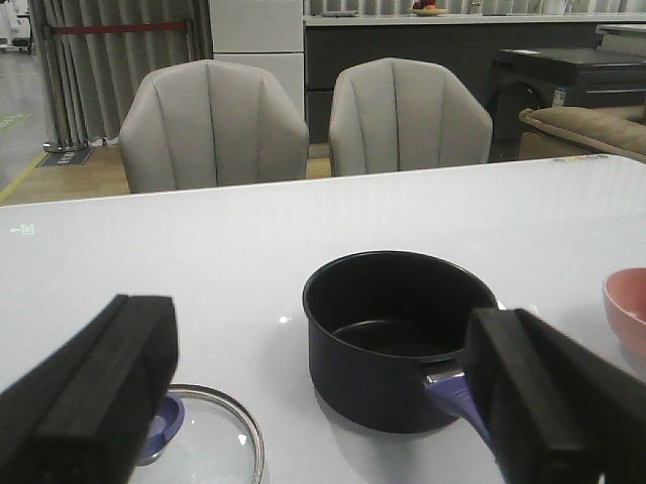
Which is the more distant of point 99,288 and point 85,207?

point 85,207

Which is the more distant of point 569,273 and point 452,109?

point 452,109

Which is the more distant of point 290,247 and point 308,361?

point 290,247

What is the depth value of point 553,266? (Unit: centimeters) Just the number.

66.2

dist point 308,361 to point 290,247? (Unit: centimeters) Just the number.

24.8

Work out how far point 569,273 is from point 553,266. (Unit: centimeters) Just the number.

2.4

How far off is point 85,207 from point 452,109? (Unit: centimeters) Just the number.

100.4

